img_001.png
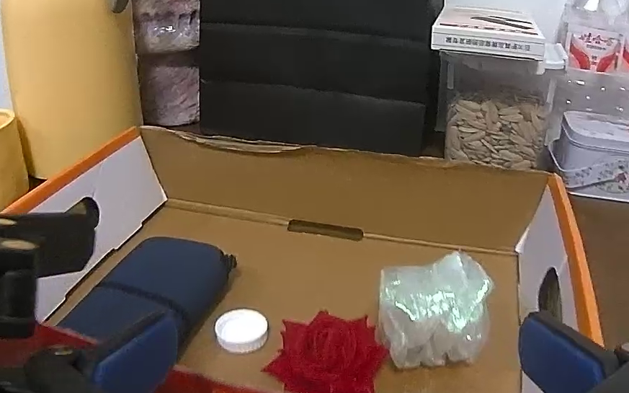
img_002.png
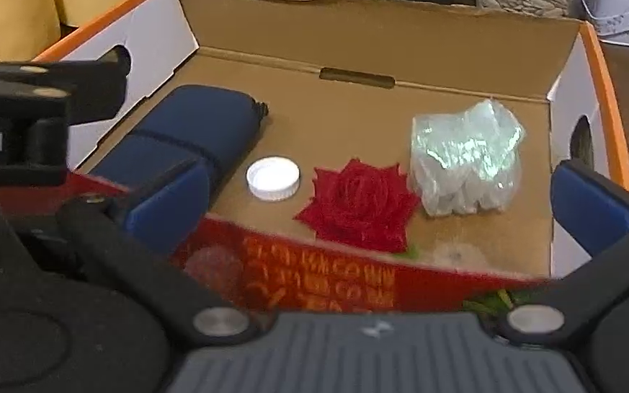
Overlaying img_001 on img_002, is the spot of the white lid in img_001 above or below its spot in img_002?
Below
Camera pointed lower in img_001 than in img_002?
No
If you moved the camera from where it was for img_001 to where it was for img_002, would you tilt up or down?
Down
